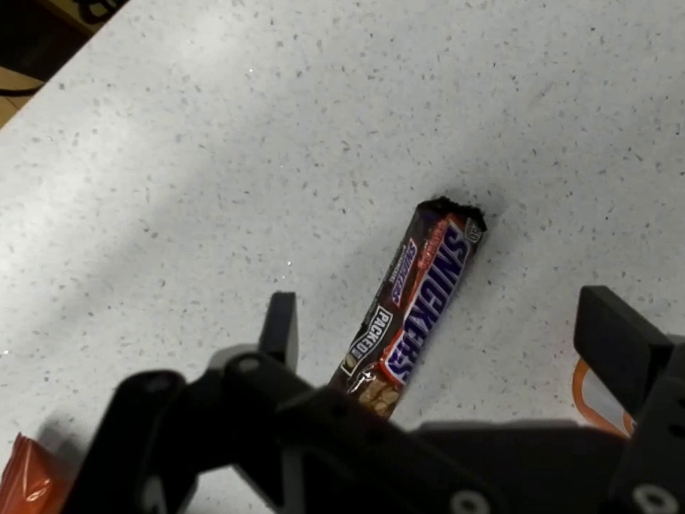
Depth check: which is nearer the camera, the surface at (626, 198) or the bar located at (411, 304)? The bar located at (411, 304)
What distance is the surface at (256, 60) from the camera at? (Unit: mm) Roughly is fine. About 240 millimetres
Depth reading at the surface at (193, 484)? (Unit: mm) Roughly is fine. About 112 millimetres
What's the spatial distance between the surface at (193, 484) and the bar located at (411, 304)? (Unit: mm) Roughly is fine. About 141 millimetres
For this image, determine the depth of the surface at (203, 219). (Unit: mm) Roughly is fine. About 249 millimetres
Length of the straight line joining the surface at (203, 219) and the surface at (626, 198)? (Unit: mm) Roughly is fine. About 218 millimetres
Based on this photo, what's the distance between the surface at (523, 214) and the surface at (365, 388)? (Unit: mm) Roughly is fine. About 120 millimetres
